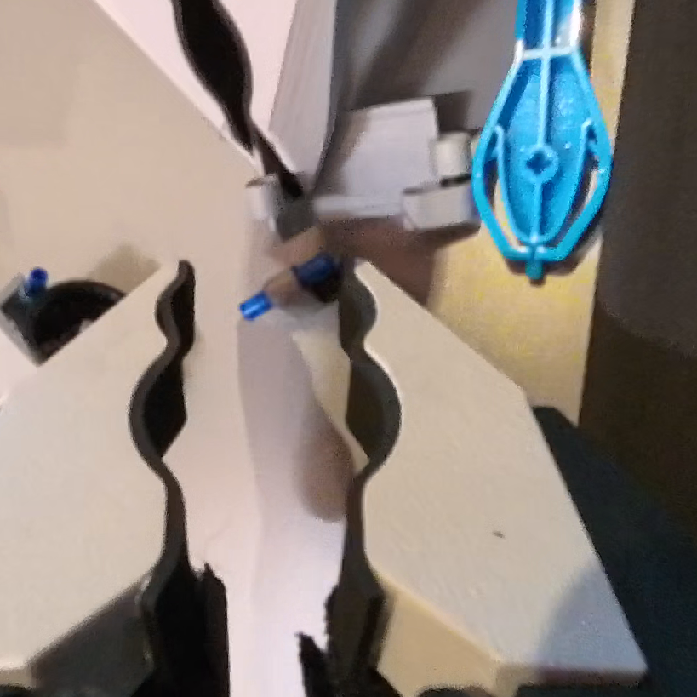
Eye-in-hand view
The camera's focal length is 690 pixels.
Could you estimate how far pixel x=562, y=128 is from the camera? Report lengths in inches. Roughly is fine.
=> About 6in.
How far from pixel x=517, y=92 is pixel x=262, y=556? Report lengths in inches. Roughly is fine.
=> roughly 5in
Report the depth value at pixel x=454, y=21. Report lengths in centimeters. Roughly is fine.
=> Looks like 16cm.
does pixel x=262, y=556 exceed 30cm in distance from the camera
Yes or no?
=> No.
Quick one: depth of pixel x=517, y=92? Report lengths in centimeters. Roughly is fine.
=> Its depth is about 14cm.
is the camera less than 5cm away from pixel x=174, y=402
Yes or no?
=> No.
